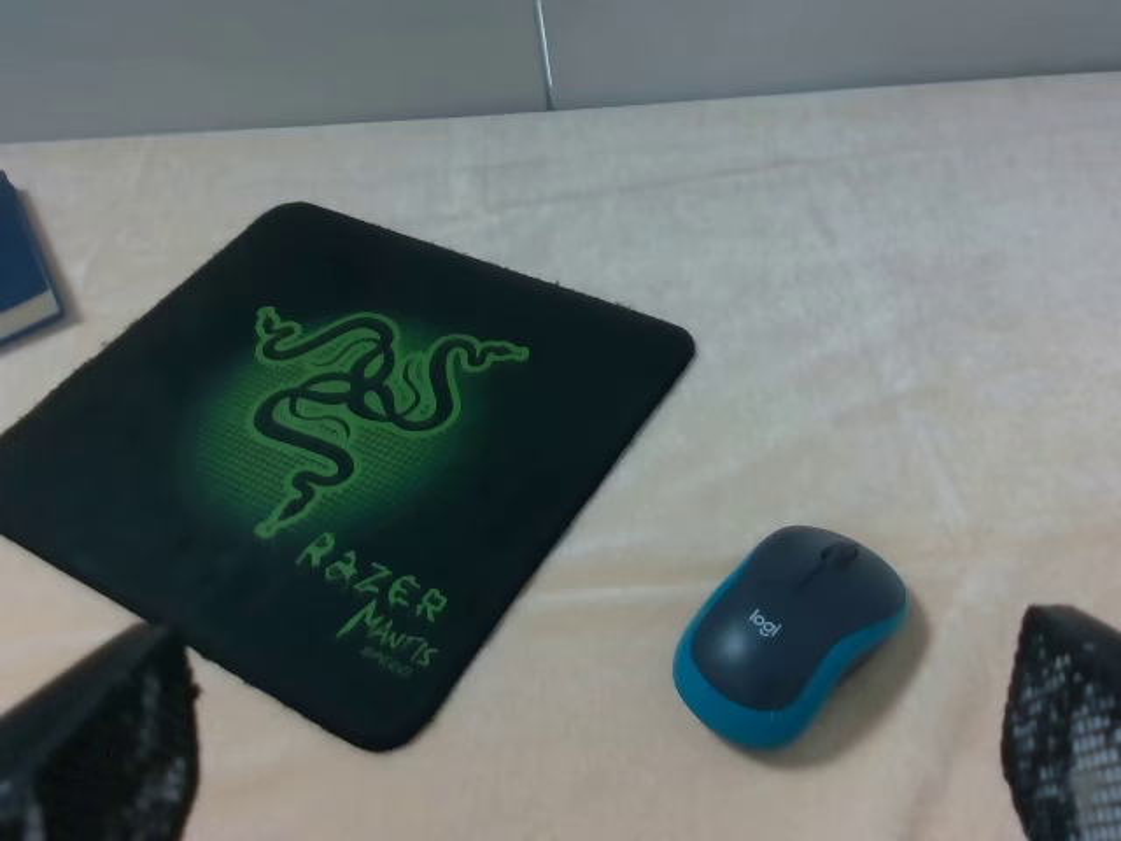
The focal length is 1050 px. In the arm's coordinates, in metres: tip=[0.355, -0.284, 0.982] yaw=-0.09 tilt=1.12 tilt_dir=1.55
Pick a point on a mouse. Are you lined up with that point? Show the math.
Mouse: at (792, 636)
Spot straight below the gripper: below the picture
Gap right in the picture ≈ 0.048 m
Gap up in the picture ≈ 0.131 m
Picture right, in the arm's axes = (cos(yaw), sin(yaw)) = (cos(-0.09), sin(-0.09)) = (0.996, -0.090)
Picture up, in the arm's axes = (-sin(yaw), cos(yaw)) = (0.090, 0.996)
Move = gap right × picture right + gap up × picture up = 0.048 × (0.996, -0.090) + 0.131 × (0.090, 0.996) = (0.060, 0.126) m
Goal = tip + move = (0.355, -0.284) + (0.060, 0.126) = (0.415, -0.158) m
Length of the move = √(0.060² + 0.126²) = 0.140 m
Lined up (within 0.02 m)? 0.140 ≥ 0.02, so no
